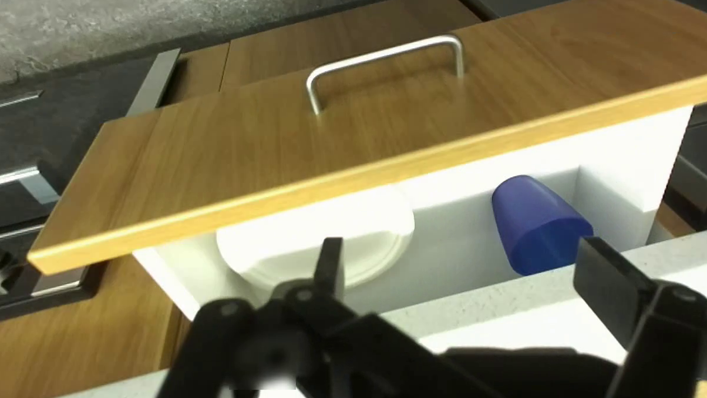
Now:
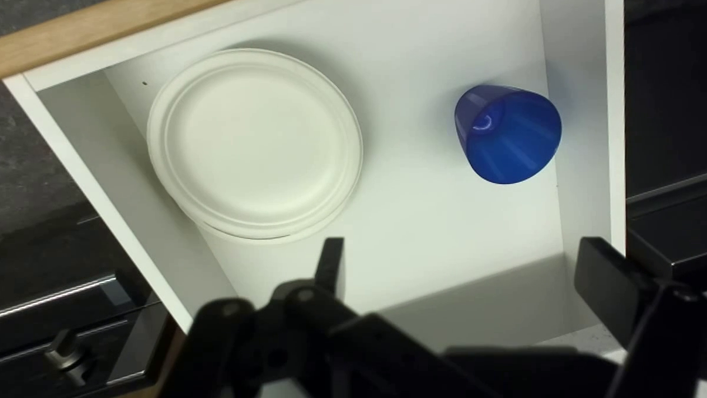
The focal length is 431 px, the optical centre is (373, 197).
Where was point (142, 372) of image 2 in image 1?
[77, 283]
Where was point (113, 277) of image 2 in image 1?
[35, 170]
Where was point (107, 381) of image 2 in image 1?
[33, 292]
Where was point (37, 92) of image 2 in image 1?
out of view
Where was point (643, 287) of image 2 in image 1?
on the gripper
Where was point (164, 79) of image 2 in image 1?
out of view
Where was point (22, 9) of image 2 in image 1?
out of view
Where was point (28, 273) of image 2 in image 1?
out of view
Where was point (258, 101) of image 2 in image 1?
out of view
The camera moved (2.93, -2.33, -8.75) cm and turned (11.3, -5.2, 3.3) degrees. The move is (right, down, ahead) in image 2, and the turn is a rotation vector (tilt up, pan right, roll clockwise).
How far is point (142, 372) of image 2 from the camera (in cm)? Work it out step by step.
In image 1: (77, 283)
Lens distortion: small
Without the rotation = (77, 283) rotated by (-11.3, 5.2, -3.3) degrees = (123, 385)
Parallax in x = 123 - 142 = -19 px
Pixels from centre = 123 - 373 = -250 px
Depth = (focal length * move right - pixels from centre * move ahead) / parallax = (431 * 2.93 - (-250) * (-8.75)) / (-19) = (1262.83 - 2187.5) / (-19) = -924.67 / (-19) = 48.7 cm
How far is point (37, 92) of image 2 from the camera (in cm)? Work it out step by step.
In image 1: out of view, so can't triangulate
Depth ~ 27.6 cm
